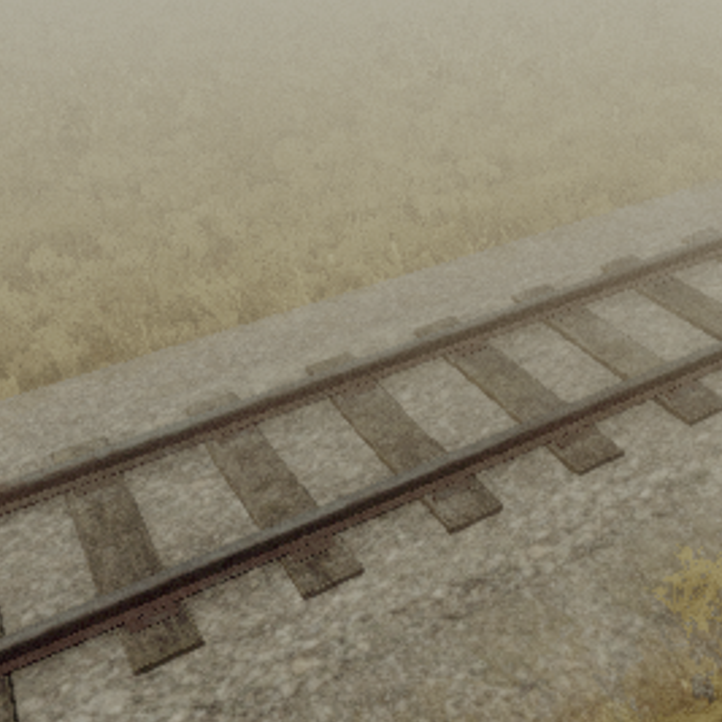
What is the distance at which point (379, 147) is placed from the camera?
1331 cm

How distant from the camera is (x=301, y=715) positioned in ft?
16.0

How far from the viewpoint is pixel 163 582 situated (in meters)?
5.46

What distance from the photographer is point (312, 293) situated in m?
9.35

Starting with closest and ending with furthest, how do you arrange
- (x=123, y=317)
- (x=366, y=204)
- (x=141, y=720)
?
(x=141, y=720)
(x=123, y=317)
(x=366, y=204)

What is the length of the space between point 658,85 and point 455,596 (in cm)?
1236

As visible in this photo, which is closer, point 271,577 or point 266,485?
point 271,577

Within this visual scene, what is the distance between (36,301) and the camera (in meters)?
10.3

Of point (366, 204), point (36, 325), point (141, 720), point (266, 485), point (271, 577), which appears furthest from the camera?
point (366, 204)

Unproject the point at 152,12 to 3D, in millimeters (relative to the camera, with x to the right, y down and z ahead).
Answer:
(-4599, -7842, 22121)

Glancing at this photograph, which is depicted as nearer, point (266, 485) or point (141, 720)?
point (141, 720)

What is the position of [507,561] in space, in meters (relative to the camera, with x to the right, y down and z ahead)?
(0.99, 1.35, 5.58)

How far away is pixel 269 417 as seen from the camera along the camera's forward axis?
7.12 m

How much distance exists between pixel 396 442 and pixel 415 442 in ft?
0.48

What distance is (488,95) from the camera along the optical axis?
14973 millimetres

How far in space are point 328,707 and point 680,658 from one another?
2150mm

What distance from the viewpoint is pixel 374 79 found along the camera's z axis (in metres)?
16.4

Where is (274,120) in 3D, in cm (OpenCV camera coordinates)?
(-126, -371, 1472)

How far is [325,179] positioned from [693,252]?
5.55m

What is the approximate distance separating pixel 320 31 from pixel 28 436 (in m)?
14.5

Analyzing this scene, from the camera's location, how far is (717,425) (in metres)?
6.41

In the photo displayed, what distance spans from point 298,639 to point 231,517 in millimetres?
1286
